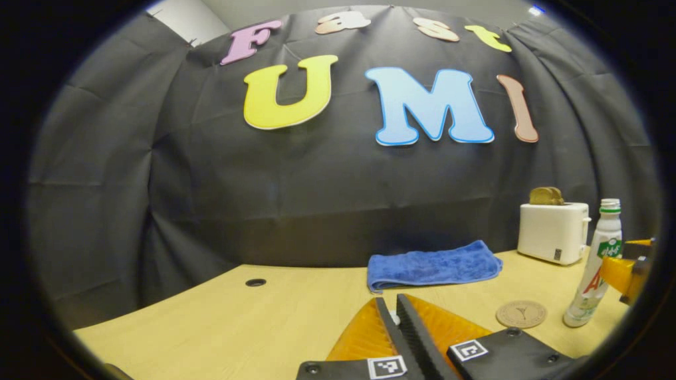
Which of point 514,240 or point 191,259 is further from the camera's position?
point 191,259

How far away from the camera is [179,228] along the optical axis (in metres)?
0.635

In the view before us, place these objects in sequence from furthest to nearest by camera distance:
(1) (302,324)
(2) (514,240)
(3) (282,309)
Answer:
(2) (514,240), (3) (282,309), (1) (302,324)

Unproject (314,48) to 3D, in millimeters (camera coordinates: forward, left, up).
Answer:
(689, 100, 681)

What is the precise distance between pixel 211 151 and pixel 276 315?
63.1 cm

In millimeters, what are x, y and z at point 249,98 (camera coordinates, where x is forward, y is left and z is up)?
(653, 319, 384)

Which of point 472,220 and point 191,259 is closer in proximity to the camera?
point 472,220

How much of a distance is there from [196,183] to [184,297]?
1.504 ft

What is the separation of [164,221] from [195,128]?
440mm

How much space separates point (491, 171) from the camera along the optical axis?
517 millimetres

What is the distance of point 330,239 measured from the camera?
1.941ft

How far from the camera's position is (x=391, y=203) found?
569mm

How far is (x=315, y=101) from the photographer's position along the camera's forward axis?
1.997 ft

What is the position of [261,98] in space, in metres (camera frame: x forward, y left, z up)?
(0.645, 0.267, 0.371)

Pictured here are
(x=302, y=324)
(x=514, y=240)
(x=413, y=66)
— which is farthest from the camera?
(x=413, y=66)

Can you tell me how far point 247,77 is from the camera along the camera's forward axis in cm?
68.4

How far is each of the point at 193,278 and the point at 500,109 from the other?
134.5 centimetres

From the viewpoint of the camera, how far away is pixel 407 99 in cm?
57.5

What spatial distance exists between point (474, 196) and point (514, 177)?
0.185 m

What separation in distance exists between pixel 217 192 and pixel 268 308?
468 millimetres

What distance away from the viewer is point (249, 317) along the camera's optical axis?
0.954 ft

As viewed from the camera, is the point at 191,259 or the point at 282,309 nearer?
the point at 282,309

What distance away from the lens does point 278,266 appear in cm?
61.5
